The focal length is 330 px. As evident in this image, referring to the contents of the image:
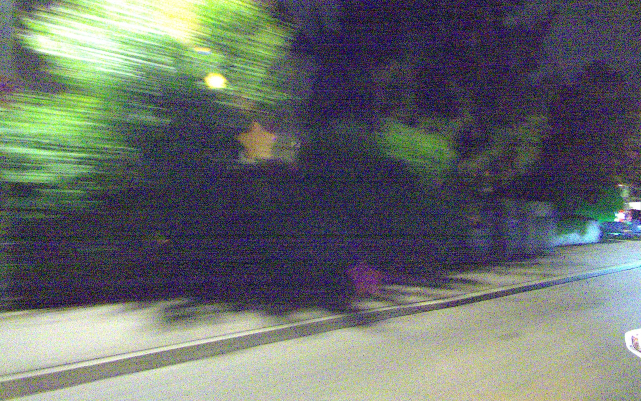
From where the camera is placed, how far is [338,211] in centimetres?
660

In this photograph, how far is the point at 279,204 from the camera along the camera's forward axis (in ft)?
19.4

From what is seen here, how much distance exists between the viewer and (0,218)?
4061mm

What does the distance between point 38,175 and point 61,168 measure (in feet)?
0.80

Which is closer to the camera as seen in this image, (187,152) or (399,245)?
(187,152)

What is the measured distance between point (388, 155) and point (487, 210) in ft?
24.4

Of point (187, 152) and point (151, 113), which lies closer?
point (151, 113)

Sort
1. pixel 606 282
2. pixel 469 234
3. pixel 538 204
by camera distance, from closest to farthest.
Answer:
pixel 606 282, pixel 469 234, pixel 538 204

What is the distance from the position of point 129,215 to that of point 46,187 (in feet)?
3.30

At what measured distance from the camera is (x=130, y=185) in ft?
16.8

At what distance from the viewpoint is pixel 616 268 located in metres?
8.19

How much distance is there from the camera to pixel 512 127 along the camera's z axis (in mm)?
9339

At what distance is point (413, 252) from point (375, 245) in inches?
49.0

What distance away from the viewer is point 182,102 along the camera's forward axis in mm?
4226

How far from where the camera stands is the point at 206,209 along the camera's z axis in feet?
17.4

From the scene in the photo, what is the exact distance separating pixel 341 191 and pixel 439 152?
2736 mm

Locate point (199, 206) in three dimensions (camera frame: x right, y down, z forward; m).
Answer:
(-1.97, 0.06, 5.25)

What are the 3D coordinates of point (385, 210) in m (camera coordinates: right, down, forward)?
(1.36, 0.15, 7.17)

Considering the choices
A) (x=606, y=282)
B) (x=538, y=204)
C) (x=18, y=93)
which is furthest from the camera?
(x=538, y=204)

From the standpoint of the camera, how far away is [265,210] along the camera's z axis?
5855 millimetres

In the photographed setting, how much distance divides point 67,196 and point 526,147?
32.4 ft

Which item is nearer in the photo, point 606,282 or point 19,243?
point 19,243

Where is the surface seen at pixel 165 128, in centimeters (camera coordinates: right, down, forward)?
(-233, -106, 484)
